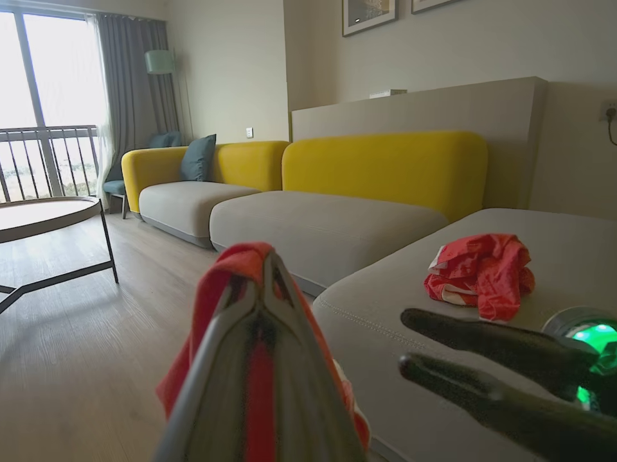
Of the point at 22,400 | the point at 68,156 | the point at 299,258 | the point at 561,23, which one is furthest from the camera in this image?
the point at 68,156

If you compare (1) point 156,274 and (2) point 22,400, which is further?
(1) point 156,274

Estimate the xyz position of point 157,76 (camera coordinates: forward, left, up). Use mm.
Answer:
(3062, 1583, 1636)

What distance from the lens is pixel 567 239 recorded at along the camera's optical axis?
0.90 m

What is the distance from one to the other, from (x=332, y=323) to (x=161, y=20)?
369.2 centimetres

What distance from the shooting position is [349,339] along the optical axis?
620 millimetres

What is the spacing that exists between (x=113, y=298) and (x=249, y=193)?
3.110 ft

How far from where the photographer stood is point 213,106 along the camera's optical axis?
9.358 ft

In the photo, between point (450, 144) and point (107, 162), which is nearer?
point (450, 144)

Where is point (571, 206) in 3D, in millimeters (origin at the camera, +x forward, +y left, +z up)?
(1587, -1222, 114)

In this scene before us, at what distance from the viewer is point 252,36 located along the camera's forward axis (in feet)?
7.63

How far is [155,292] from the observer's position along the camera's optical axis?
1.38 metres

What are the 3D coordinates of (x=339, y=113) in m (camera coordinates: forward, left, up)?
(1.964, -0.186, 0.735)

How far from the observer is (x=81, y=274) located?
134.3 centimetres

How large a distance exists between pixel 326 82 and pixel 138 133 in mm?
2034

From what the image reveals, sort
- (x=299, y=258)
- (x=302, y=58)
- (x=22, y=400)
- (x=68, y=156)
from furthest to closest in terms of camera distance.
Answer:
1. (x=68, y=156)
2. (x=302, y=58)
3. (x=299, y=258)
4. (x=22, y=400)

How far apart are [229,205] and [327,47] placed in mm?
1455

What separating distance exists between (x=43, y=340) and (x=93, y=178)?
99.67 inches

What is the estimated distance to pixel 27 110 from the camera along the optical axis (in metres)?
2.48

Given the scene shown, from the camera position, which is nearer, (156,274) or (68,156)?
(156,274)

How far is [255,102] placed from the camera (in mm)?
2458

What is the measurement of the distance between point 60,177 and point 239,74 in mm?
2046

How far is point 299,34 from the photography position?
2.23 meters
